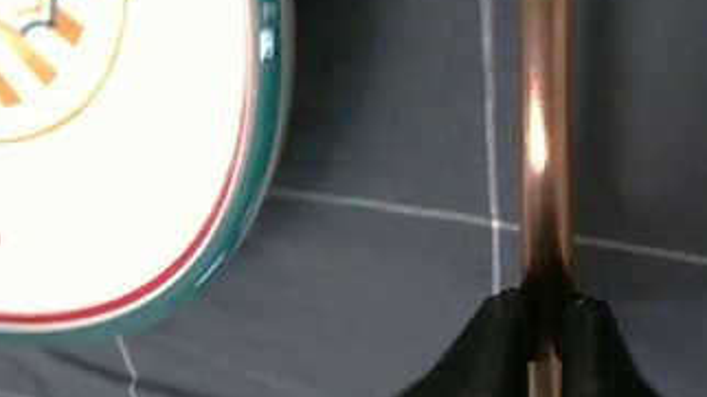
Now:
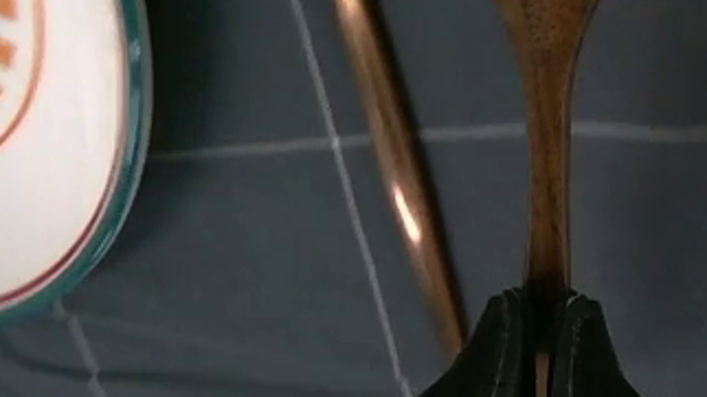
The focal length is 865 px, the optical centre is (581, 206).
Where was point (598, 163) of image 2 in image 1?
out of view
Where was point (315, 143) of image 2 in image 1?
[468, 218]
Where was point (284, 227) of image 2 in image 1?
[402, 296]
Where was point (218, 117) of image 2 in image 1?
[345, 162]
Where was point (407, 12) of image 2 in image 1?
[644, 104]
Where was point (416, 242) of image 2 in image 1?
hidden
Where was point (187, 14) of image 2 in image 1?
[330, 35]
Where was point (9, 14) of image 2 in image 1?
out of view
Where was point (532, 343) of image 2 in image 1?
on the gripper
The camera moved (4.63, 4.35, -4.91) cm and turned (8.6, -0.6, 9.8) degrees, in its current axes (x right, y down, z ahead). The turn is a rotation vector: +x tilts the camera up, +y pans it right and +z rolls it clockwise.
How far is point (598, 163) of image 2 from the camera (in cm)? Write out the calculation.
In image 1: out of view, so can't triangulate
Depth: about 18.7 cm
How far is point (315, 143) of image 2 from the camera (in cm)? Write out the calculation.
In image 1: (468, 218)
Lens distortion: small
With the camera's turn undone = (468, 218) rotated by (-8.6, 0.6, -9.8) degrees = (490, 367)
Disparity in y = 367 - 143 = 224 px
Pixels from centre = 367 - 206 = 161 px
Depth = (focal length * move down - pixels from centre * move ahead) / disparity = (865 * 4.35 - 161 * (-4.91)) / 224 = (3762.75 - (-790.51)) / 224 = 4553.26 / 224 = 20.3 cm
